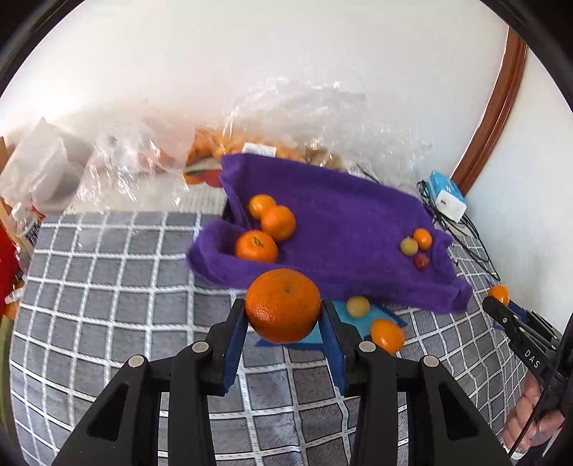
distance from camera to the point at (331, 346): 0.085 m
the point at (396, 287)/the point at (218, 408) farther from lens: The point at (396, 287)
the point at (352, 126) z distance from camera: 0.370 m
